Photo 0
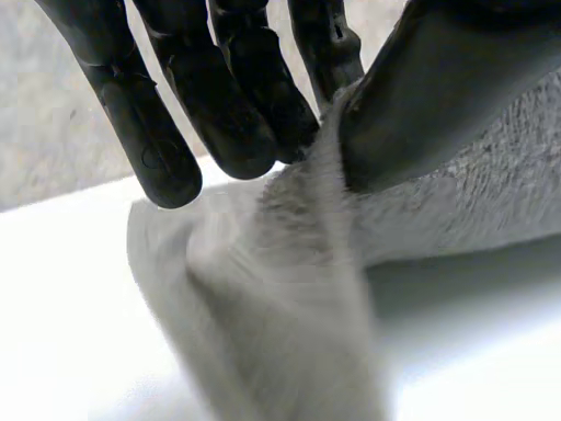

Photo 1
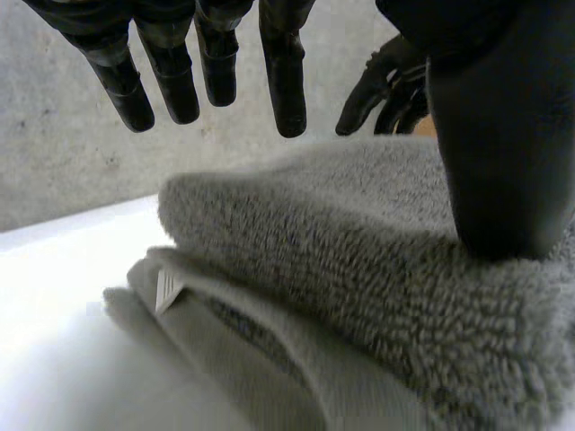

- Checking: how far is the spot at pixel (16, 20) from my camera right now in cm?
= 51.1
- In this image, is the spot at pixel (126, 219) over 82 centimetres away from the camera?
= No
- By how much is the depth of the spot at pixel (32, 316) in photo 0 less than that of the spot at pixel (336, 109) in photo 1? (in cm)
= 79.0
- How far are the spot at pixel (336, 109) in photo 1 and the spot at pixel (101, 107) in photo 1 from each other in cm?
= 69.0
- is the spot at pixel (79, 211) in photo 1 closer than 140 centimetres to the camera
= Yes
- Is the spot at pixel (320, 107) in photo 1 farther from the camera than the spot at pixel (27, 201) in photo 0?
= Yes
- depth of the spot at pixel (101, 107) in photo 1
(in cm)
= 60.2
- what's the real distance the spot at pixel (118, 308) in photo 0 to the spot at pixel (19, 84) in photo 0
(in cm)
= 38.3
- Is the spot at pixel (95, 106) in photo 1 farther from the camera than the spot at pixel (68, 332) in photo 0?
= Yes
